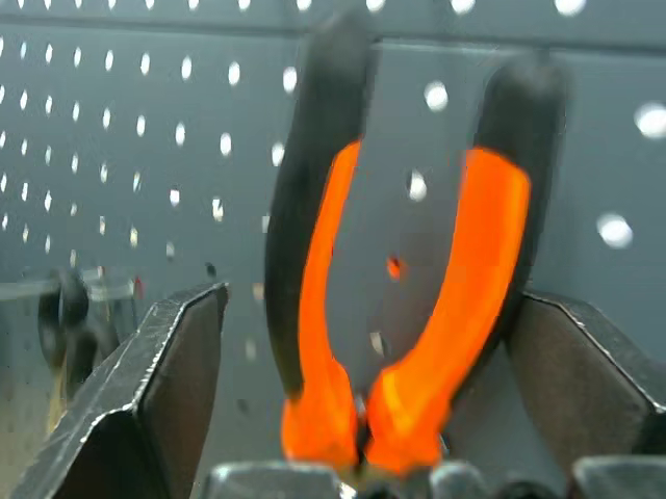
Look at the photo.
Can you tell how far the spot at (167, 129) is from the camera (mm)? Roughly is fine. 159
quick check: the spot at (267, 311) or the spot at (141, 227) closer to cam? spot at (267, 311)
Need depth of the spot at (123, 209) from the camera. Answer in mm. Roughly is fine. 176
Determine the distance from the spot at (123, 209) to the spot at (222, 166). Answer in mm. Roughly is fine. 59
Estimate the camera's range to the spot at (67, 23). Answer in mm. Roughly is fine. 183
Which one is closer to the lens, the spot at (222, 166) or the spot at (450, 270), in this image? spot at (450, 270)
